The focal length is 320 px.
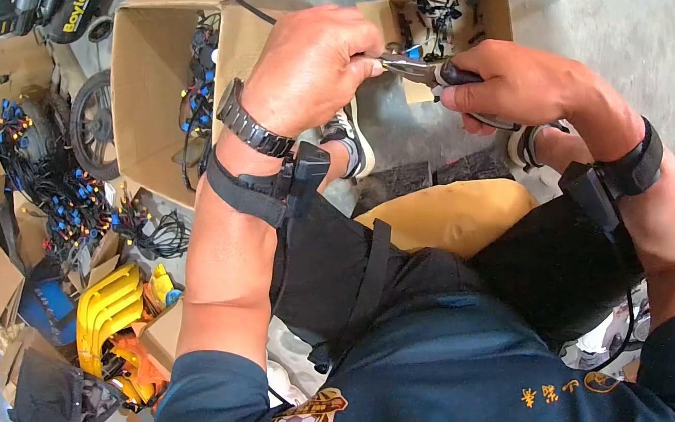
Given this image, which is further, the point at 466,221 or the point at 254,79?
the point at 466,221

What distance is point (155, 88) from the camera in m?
0.658

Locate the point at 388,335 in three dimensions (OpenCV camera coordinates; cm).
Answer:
(5.5, 14.1, 33.6)

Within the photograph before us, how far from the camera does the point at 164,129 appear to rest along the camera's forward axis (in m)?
0.722

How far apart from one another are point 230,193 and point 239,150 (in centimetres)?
3.6

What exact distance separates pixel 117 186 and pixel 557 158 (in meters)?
1.310

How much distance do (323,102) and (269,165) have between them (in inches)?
2.49

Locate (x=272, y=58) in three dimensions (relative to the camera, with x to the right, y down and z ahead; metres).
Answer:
(-0.048, -0.106, 0.202)

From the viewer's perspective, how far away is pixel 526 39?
540mm

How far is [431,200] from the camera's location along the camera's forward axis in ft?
1.618

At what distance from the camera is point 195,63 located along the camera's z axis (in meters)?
0.746

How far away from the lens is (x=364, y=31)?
7.74 inches

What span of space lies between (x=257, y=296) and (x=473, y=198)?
33.8 cm

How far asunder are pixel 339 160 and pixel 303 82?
1.455ft

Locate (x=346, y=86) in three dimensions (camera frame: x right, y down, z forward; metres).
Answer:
(0.005, -0.090, 0.218)

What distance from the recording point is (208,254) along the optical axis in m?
0.272

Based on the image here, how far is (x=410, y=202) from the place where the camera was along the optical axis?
0.512 m

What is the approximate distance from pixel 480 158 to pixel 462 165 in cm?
4.4

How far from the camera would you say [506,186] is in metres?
0.438
